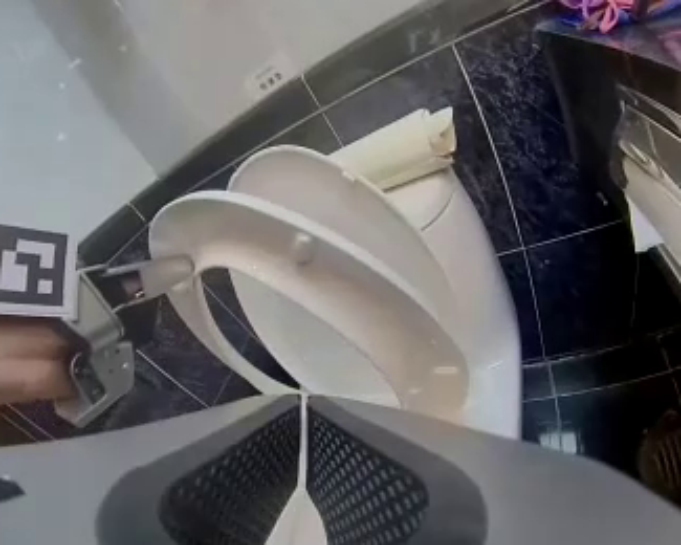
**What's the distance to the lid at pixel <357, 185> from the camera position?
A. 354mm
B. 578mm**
A. 354mm

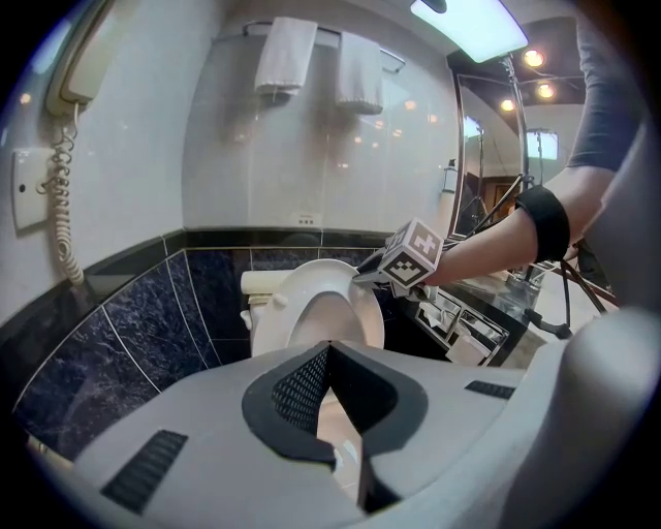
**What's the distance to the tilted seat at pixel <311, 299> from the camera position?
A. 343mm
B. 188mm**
A. 343mm

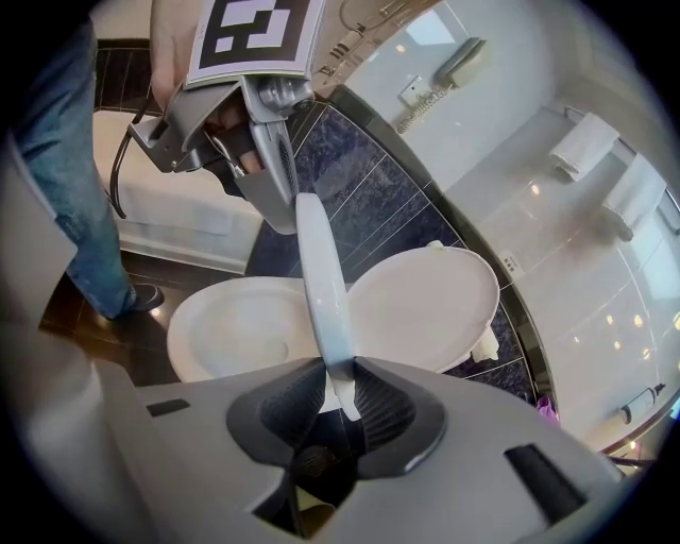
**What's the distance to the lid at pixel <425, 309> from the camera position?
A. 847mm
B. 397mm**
B. 397mm

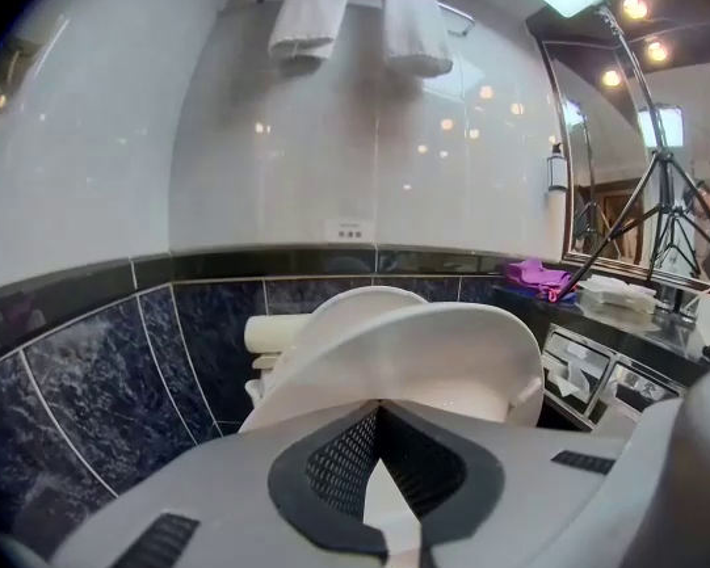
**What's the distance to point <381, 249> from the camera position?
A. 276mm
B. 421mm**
B. 421mm

